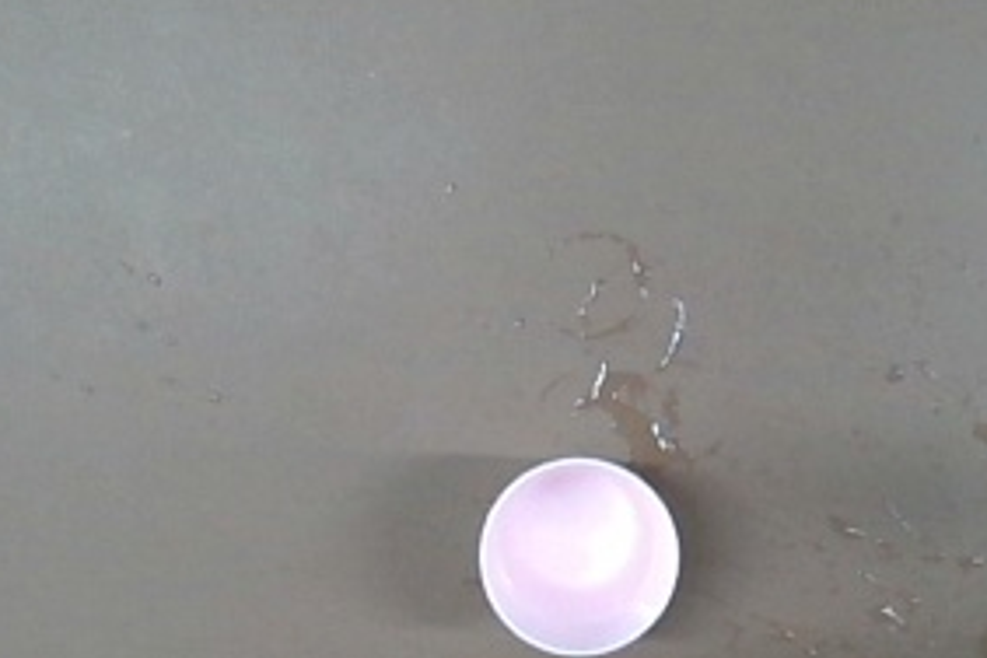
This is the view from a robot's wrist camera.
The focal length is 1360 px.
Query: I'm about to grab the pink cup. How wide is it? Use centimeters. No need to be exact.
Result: 8
